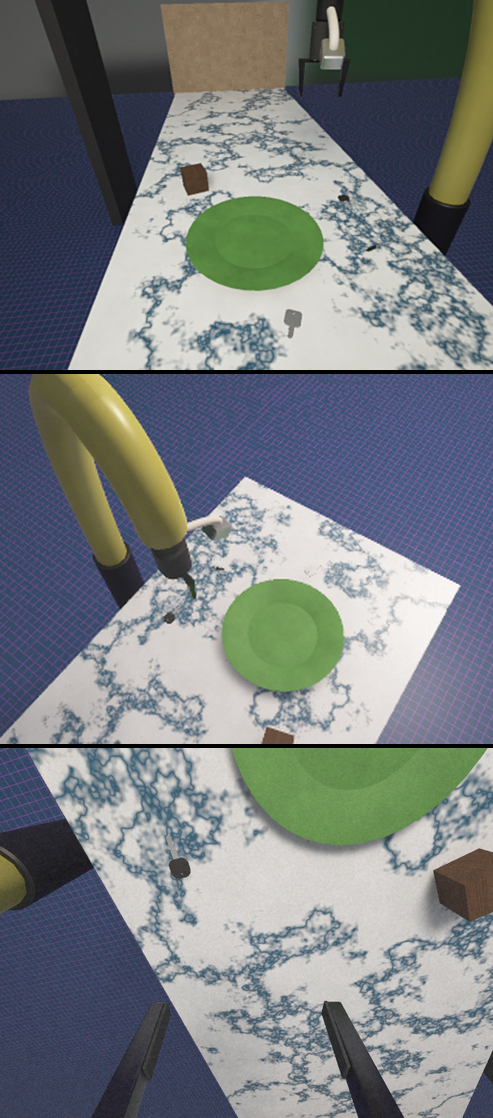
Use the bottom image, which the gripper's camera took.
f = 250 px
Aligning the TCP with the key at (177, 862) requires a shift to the left.
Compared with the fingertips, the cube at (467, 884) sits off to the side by 246 mm right.
